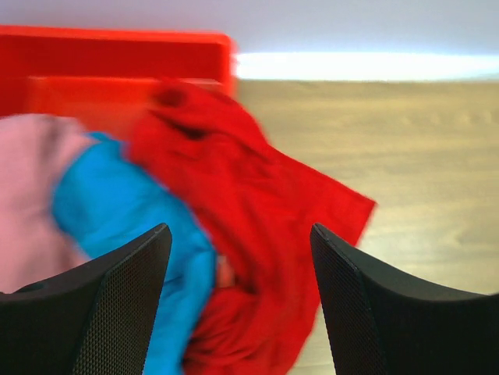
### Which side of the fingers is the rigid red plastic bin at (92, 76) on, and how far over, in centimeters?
21.1 centimeters left

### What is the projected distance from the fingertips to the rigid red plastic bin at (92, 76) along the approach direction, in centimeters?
30.4 centimeters

